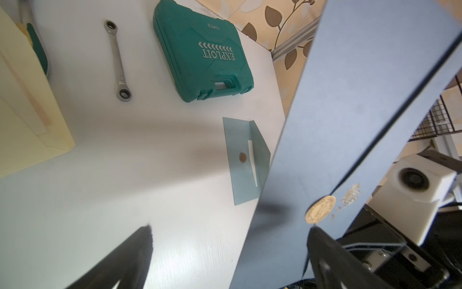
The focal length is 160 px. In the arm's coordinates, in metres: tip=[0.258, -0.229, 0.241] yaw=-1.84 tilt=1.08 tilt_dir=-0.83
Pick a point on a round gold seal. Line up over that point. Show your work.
Round gold seal: at (320, 212)
Spot straight below the gripper: (125, 221)
Error right in the picture ~ 0.058 m
Error up in the picture ~ 0.011 m
Picture right, in the arm's axes = (cos(yaw), sin(yaw)) = (cos(-1.84), sin(-1.84)) = (-0.266, -0.964)
Picture up, in the arm's axes = (-sin(yaw), cos(yaw)) = (0.964, -0.266)
Move = error right * picture right + error up * picture up = 0.058 * (-0.266, -0.964) + 0.011 * (0.964, -0.266) = (-0.005, -0.059) m
Target = tip + move = (0.258, -0.229) + (-0.005, -0.059) = (0.253, -0.288) m
Distance to move = sqrt((-0.005)**2 + (-0.059)**2) = 0.059 m
Lined up before moving (within 0.02 m)? 0.059 >= 0.02, so no
